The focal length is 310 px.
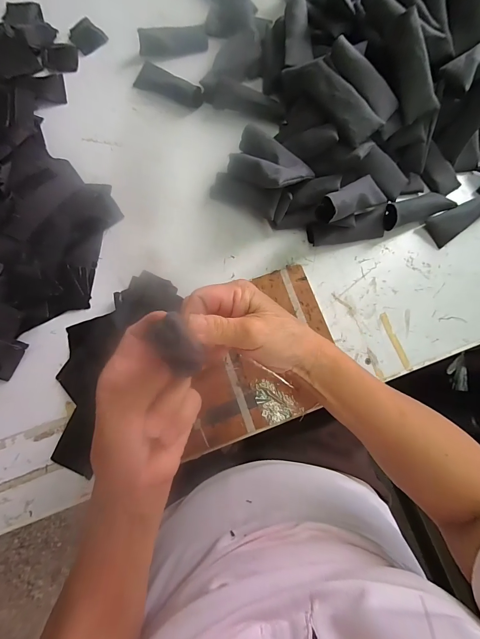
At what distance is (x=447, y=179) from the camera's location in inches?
17.70

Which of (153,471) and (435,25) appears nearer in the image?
(153,471)

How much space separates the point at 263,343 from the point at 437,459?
167mm

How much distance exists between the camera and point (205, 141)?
18.63 inches

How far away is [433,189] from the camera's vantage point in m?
0.447

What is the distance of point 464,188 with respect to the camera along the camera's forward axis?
18.10 inches

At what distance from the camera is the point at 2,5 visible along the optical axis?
0.507m

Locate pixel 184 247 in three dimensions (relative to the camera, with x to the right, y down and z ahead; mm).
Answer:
(-77, -101, 434)

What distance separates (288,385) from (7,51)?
0.645 meters

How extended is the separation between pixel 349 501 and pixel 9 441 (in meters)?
0.407

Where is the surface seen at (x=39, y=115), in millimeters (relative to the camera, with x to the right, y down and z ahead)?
(-295, -301, 460)

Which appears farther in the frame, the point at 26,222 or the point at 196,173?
the point at 196,173

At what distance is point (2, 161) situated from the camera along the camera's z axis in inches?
14.44

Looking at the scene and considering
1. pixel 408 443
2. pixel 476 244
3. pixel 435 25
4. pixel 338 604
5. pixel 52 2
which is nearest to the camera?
pixel 338 604

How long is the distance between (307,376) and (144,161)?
0.402m

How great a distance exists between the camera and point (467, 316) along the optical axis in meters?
0.418

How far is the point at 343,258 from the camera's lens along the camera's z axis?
1.423 feet

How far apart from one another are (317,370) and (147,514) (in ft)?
0.546

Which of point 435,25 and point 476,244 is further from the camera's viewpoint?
point 476,244

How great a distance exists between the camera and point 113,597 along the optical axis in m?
0.222

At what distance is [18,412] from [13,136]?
0.337 m

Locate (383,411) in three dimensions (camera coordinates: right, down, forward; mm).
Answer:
(116, 74, 252)

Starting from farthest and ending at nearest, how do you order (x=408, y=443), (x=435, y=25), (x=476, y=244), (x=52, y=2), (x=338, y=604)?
1. (x=52, y=2)
2. (x=476, y=244)
3. (x=435, y=25)
4. (x=408, y=443)
5. (x=338, y=604)
